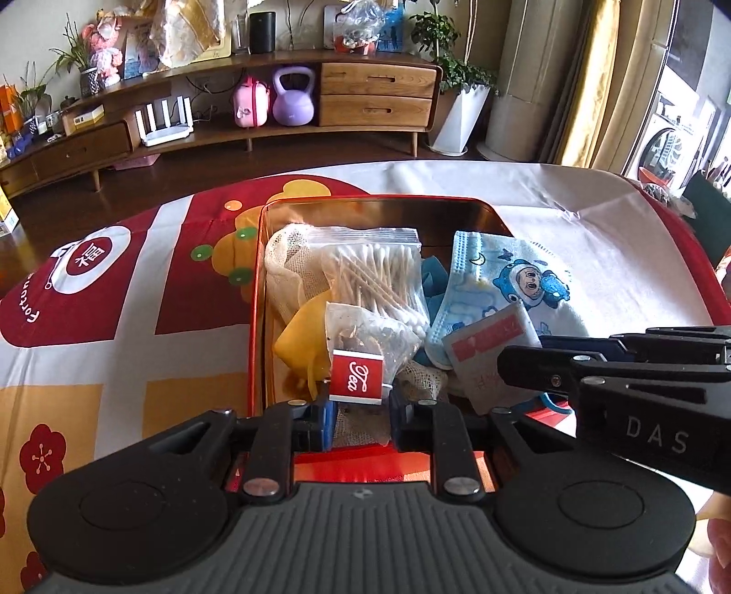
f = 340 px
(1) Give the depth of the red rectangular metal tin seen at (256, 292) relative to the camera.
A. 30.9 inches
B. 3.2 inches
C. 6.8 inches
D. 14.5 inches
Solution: C.
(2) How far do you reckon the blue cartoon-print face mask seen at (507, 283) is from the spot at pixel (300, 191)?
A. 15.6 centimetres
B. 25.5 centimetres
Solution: B.
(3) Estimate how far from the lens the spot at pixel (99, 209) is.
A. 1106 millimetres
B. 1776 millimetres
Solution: A.
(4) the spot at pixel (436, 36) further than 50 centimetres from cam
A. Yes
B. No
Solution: A.
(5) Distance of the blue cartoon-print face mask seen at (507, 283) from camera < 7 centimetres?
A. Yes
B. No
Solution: B.
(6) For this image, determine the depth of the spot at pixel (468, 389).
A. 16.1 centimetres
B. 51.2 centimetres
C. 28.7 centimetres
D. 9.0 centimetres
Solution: A.
